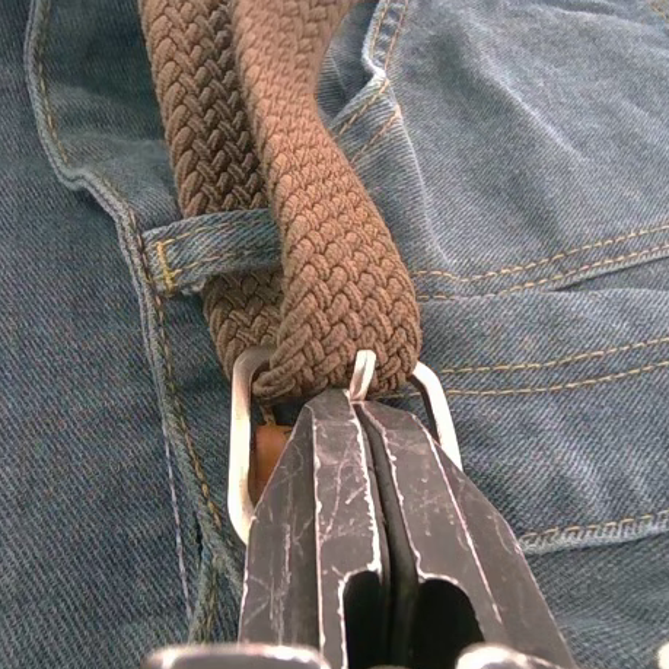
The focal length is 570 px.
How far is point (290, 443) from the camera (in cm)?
8.0
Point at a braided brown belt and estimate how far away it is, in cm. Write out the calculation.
Location: (238, 61)
Endpoints: (182, 212), (356, 176)
Apparent size = √((356 − 182)² + (212 − 176)²) = 178 px
True size ≈ 3.5 cm
Depth = focal length × true size ÷ apparent size = 570 × 3.5 ÷ 178 = 11.2 cm
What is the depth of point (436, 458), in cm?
7.4
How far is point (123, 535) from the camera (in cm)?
10.0
